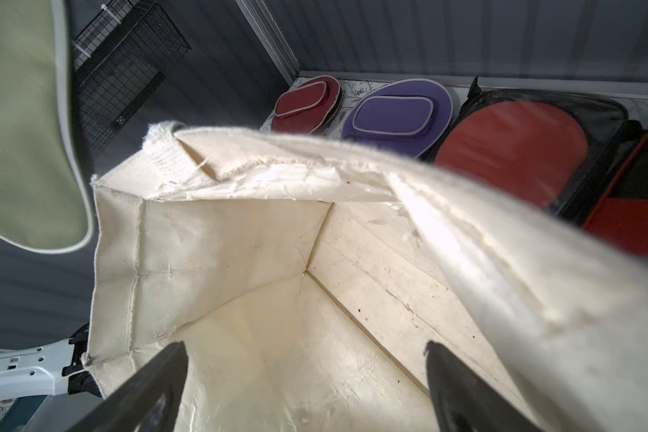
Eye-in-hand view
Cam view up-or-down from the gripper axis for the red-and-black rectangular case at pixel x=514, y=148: Up
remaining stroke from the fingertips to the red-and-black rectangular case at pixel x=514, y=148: 0.267 metres
